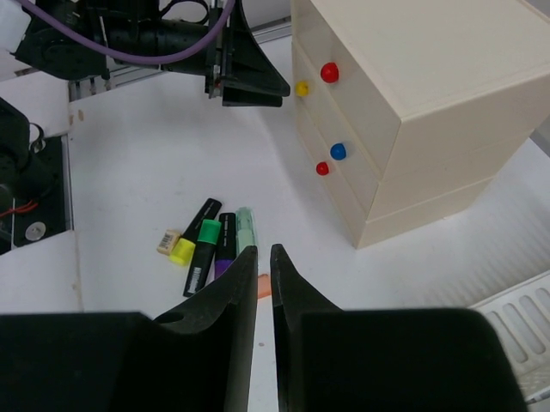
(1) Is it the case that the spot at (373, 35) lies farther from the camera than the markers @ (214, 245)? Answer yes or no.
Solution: no
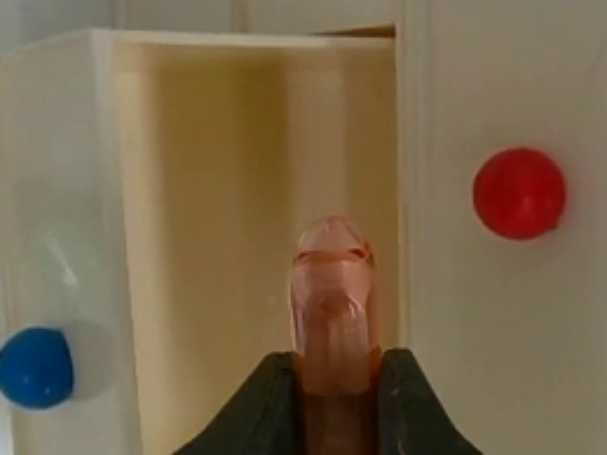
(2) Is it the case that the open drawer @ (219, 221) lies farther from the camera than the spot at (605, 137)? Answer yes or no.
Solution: yes
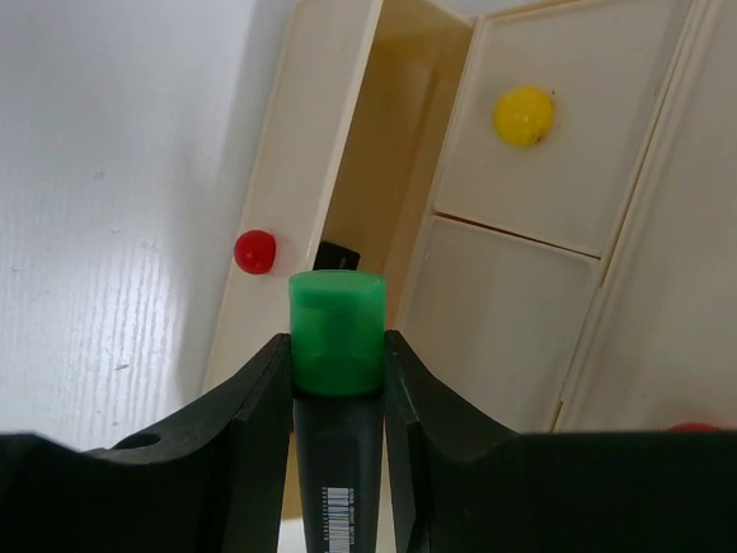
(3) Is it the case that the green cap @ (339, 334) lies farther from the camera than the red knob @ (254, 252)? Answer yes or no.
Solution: no
